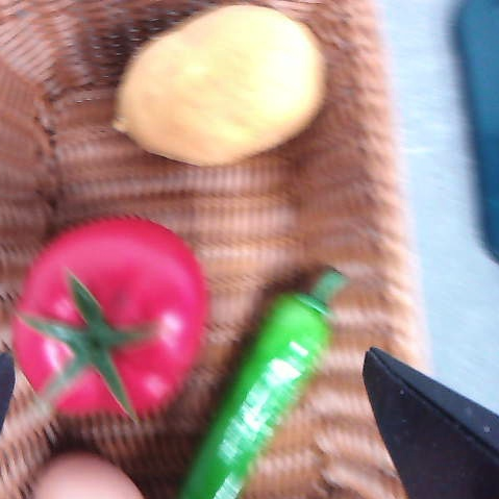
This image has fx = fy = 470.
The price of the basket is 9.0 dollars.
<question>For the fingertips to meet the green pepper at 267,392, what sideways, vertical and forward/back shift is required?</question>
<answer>1.3 inches to the right, 2.6 inches down and 3.0 inches forward.</answer>
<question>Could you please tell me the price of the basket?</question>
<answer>9.0 dollars</answer>
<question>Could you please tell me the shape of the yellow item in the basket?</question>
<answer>Oval, like a lemon</answer>
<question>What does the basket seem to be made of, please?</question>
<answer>Woven wicker or a wicker-like material</answer>
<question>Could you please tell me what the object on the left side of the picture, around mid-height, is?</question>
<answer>It looks like a red tomato with a green stem.</answer>
